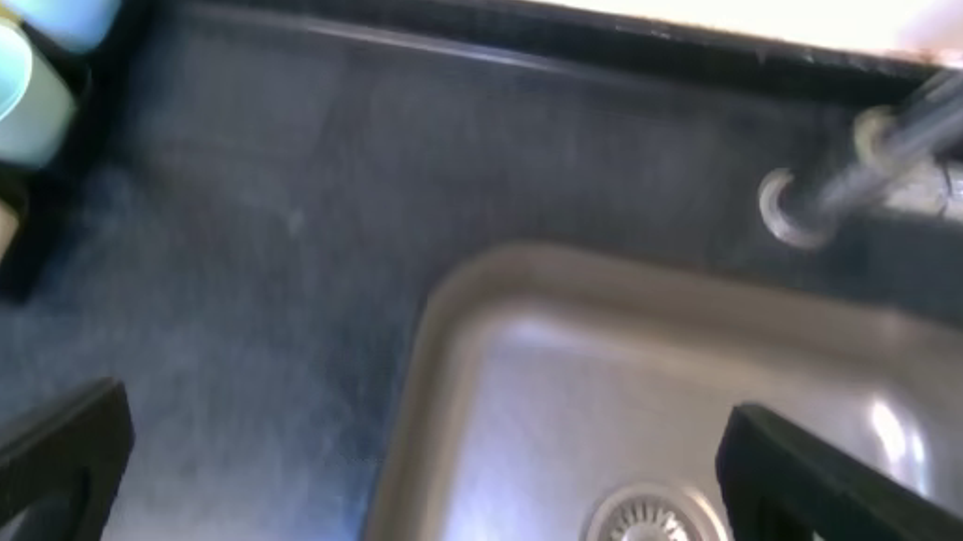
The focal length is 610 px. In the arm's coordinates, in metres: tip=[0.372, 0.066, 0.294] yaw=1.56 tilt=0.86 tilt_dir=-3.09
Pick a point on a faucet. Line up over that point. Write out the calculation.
Faucet: pixel (894, 166)
Going straight down, the gripper lands at: (454, 441)
Gap right in the image ≈ 0.214 m
Gap up in the image ≈ 0.129 m
Image right, in the arm's axes = (cos(yaw), sin(yaw)) = (cos(1.56), sin(1.56)) = (0.011, 1.000)
Image up, in the arm's axes = (-sin(yaw), cos(yaw)) = (-1.000, 0.011)
Move = gap right · image right + gap up · image up = 0.214 · (0.011, 1.000) + 0.129 · (-1.000, 0.011) = (-0.127, 0.215) m
New position = tip + move = (0.372, 0.066) + (-0.127, 0.215) = (0.245, 0.281) m
Length of the move = √((-0.127)² + 0.215²) = 0.250 m
Lined up already (within 0.02 m)? 0.250 ≥ 0.02, so no
